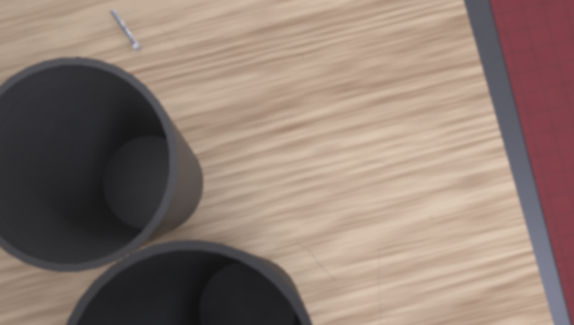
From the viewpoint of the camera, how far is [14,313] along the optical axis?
0.244 m

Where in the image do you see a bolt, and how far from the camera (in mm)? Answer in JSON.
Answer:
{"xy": [126, 31], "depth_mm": 257}

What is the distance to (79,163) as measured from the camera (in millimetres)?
228

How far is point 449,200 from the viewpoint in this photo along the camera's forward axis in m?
0.232

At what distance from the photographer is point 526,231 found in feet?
0.740

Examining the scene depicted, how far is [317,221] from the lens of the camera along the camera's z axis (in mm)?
236
